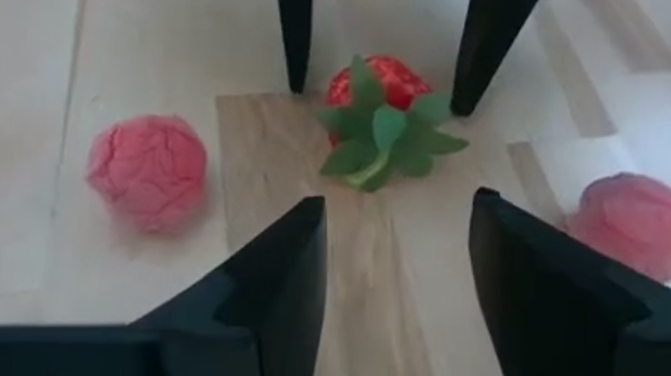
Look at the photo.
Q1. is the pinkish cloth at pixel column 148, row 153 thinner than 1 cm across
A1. No

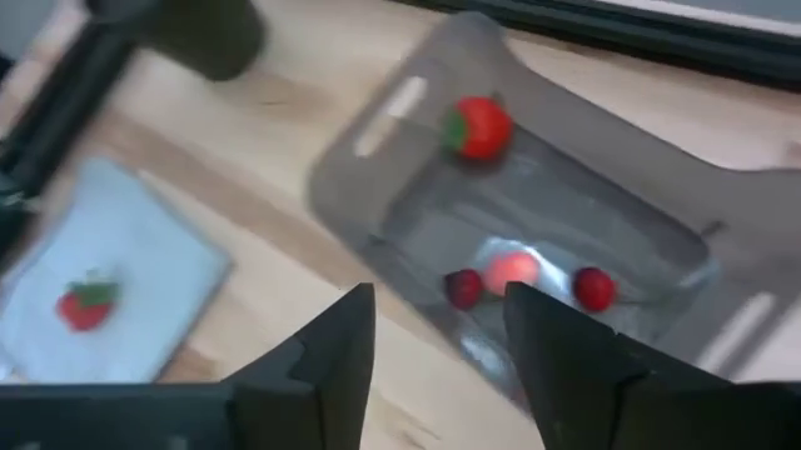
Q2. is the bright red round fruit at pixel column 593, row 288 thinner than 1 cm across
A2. No

